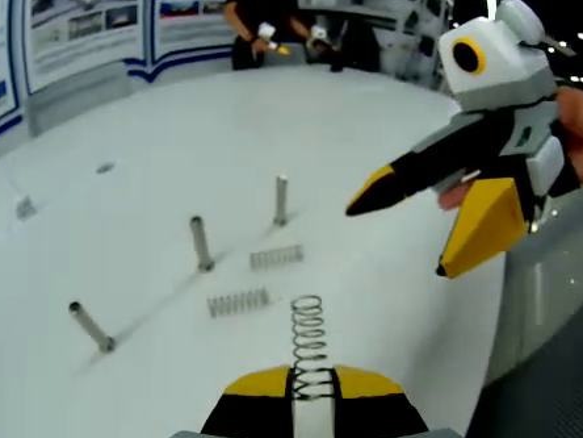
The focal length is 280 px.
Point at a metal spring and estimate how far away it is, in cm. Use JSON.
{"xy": [238, 303], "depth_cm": 23.0}
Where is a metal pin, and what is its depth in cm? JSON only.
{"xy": [107, 342], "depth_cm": 17.3}
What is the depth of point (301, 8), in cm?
183.7
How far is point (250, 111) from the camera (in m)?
0.636
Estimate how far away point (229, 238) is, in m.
0.293
